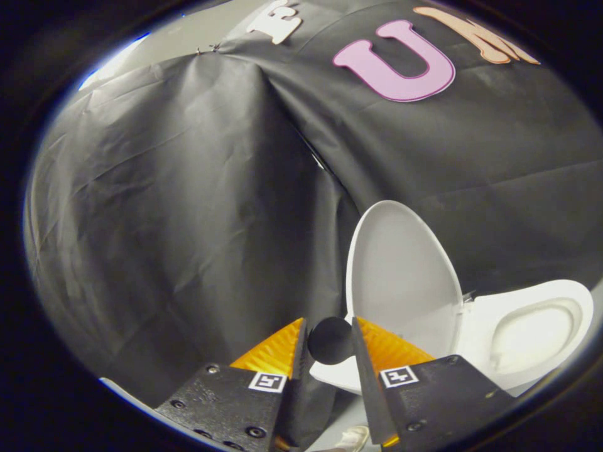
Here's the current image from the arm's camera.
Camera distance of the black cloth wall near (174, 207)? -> Maybe 0.362 meters.
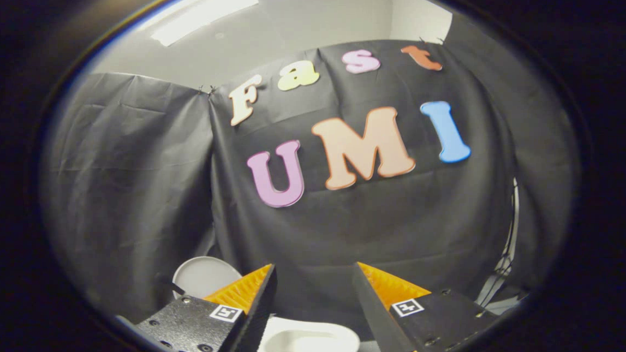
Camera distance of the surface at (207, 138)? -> Maybe 0.470 meters.
